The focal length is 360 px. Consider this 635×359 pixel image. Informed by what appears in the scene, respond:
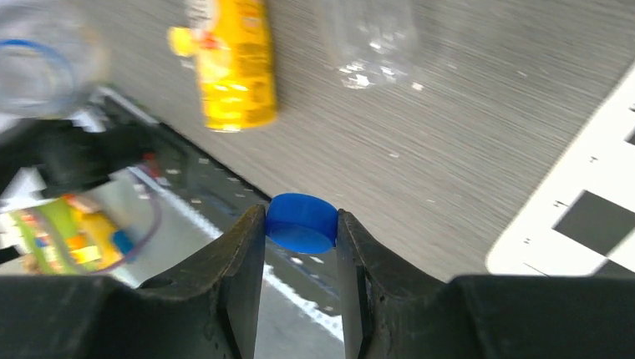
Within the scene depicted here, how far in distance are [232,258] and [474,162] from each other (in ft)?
0.767

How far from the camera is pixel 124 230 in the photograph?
730 mm

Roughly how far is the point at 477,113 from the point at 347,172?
128mm

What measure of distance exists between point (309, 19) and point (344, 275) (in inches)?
9.86

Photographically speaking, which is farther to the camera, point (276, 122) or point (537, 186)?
point (276, 122)

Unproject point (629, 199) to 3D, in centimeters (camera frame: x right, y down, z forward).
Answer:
(19.5, 1.2, 22.9)

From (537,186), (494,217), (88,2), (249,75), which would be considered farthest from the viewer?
(88,2)

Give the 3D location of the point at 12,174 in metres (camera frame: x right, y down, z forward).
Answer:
(-0.162, -0.003, 0.185)

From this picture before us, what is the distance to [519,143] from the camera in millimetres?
252

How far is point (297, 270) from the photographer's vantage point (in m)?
0.448

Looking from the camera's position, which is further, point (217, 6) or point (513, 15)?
point (217, 6)

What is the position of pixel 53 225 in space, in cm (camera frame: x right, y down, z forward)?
(-56.2, 9.9, 74.6)

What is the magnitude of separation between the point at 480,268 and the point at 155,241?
562mm

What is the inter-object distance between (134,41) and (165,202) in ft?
0.808

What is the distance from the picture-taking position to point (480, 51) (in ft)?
0.796

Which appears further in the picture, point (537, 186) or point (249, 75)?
point (249, 75)

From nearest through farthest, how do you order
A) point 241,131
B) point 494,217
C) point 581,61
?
point 581,61 → point 494,217 → point 241,131

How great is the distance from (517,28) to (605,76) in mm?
56

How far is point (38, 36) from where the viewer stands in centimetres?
15.4

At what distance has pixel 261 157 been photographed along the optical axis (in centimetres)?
40.8

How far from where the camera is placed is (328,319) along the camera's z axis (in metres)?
0.452

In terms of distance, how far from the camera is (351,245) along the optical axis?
102 mm

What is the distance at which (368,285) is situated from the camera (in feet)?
0.247
